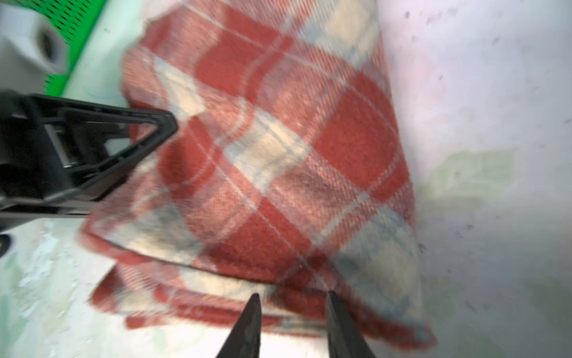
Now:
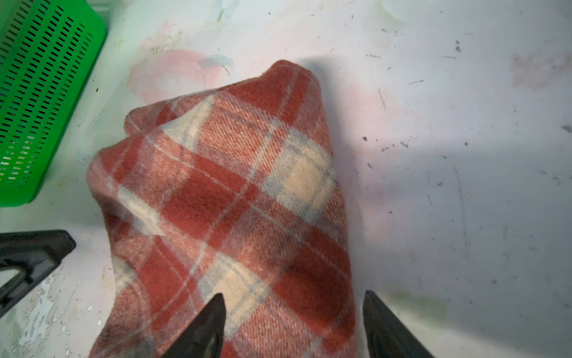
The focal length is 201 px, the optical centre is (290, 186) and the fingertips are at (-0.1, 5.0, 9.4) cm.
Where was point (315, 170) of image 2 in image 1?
[361, 8]
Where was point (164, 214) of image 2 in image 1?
[198, 76]
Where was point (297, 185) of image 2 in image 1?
[340, 24]
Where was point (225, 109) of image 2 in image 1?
out of view
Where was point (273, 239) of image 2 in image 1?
[313, 82]
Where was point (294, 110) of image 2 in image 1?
out of view
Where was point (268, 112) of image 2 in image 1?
out of view
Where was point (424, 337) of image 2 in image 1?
[487, 191]
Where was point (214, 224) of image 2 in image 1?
[247, 74]
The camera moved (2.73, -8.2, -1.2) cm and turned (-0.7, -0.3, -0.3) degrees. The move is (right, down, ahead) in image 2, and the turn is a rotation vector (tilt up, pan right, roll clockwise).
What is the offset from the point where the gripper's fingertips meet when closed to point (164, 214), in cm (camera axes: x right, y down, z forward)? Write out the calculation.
In image 1: (198, 76)
Lens distortion: small
Corrected for the turn = (198, 76) rotated by (0.7, 0.3, 0.3) degrees = (199, 73)
Shift in y = 73 - 214 = -141 px
Pixels from centre = 73 - 186 = -113 px
Depth = (focal length * move down - pixels from centre * move ahead) / shift = (201 * (-8.2) - (-113) * (-1.2)) / (-141) = (-1648.2 - 135.6) / (-141) = -1783.8 / (-141) = 12.7 cm
Right of the camera ~ -8.0 cm
Down from the camera ~ 1.6 cm
From the fingertips = (right, down, depth) - fingertips = (-8.0, 1.6, 12.7) - (-0.1, 5.0, 9.4) = (-7.9, -3.4, 3.3) cm
Would the fingertips close on that exact spot? no
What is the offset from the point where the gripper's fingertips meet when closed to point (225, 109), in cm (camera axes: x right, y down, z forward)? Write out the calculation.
In image 1: out of view, so can't triangulate
Estimated depth ~ 12.7 cm
Right of the camera ~ -4.1 cm
Down from the camera ~ -4.6 cm
From the fingertips = (right, down, depth) - fingertips = (-4.1, -4.6, 12.7) - (-0.1, 5.0, 9.4) = (-4.0, -9.6, 3.3) cm
Would the fingertips close on that exact spot? no
